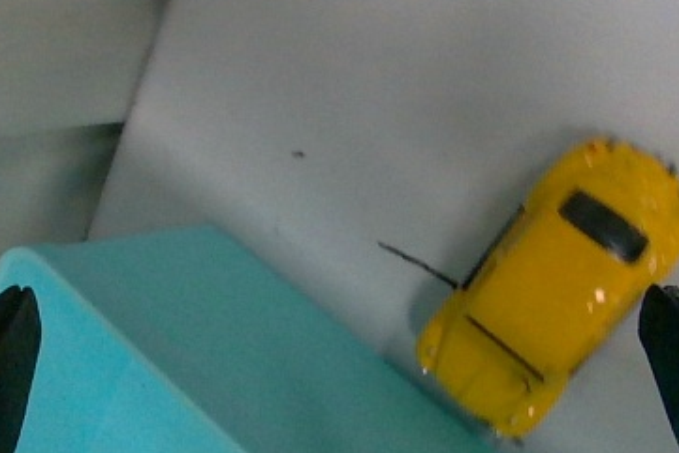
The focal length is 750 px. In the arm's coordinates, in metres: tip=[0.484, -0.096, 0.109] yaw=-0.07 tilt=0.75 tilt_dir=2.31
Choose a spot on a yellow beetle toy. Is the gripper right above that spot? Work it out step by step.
Yellow beetle toy: at (559, 282)
Spot straight below the gripper: (559, 196)
Gap right in the picture ≈ 0.004 m
Gap up in the picture ≈ -0.024 m
Picture right, in the arm's axes = (cos(yaw), sin(yaw)) = (cos(-0.07), sin(-0.07)) = (0.998, -0.070)
Picture up, in the arm's axes = (-sin(yaw), cos(yaw)) = (0.070, 0.998)
Move = gap right × picture right + gap up × picture up = 0.004 × (0.998, -0.070) + (-0.024) × (0.070, 0.998) = (0.002, -0.024) m
New position = tip + move = (0.484, -0.096) + (0.002, -0.024) = (0.486, -0.120) m
Length of the move = √(0.002² + (-0.024)²) = 0.024 m
Lined up (within 0.02 m)? 0.024 ≥ 0.02, so no
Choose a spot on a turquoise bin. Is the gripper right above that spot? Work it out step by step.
Turquoise bin: at (224, 423)
Spot straight below the gripper: (559, 196)
Gap right in the picture ≈ -0.072 m
Gap up in the picture ≈ -0.063 m
Picture right, in the arm's axes = (cos(yaw), sin(yaw)) = (cos(-0.07), sin(-0.07)) = (0.998, -0.070)
Picture up, in the arm's axes = (-sin(yaw), cos(yaw)) = (0.070, 0.998)
Move = gap right × picture right + gap up × picture up = -0.072 × (0.998, -0.070) + (-0.063) × (0.070, 0.998) = (-0.076, -0.058) m
New position = tip + move = (0.484, -0.096) + (-0.076, -0.058) = (0.408, -0.154) m
Length of the move = √((-0.076)² + (-0.058)²) = 0.096 m
Lined up (within 0.02 m)? 0.096 ≥ 0.02, so no
